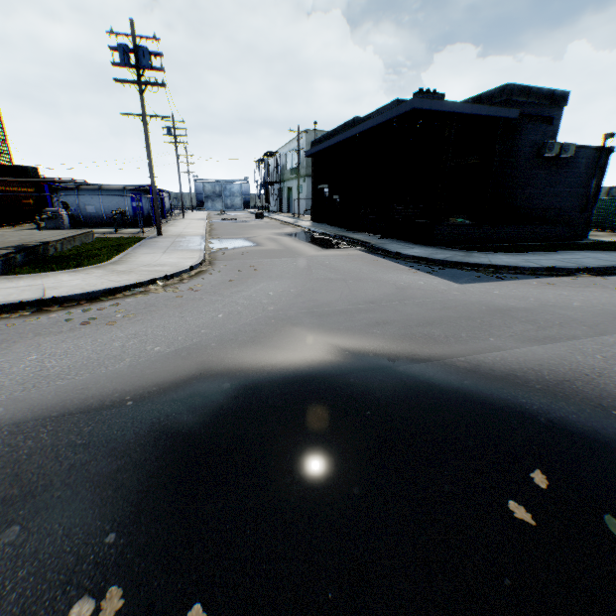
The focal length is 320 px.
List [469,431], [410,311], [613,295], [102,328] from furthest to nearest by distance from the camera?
1. [613,295]
2. [410,311]
3. [102,328]
4. [469,431]

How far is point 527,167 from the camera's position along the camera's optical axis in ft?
53.4

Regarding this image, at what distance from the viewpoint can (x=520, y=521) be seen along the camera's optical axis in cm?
230

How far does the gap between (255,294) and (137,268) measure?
4.31 m

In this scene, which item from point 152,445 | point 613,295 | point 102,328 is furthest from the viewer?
point 613,295

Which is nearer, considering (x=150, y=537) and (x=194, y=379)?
(x=150, y=537)

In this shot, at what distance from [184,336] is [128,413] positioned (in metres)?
2.01

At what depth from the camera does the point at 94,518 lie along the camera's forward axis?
7.47 feet

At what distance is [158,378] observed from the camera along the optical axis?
4.05 metres

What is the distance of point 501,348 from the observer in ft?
16.4

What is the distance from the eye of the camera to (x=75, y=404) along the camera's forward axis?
3528mm

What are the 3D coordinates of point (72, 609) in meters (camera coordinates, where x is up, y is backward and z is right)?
(-1.67, -1.77, -1.31)

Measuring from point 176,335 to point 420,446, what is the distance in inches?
162

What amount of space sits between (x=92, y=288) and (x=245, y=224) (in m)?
23.3

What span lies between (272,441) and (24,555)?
5.92ft

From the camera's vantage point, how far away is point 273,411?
3.45 metres

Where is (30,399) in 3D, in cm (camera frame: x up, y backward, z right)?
(-104, -360, -317)

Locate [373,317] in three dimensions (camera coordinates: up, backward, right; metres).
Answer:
(-0.19, -6.25, 1.28)

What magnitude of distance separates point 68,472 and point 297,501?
1.93 meters

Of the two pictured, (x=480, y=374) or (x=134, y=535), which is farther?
(x=480, y=374)

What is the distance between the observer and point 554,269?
10.3m

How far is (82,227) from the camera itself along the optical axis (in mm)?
22503

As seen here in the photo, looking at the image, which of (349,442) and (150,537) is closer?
(150,537)
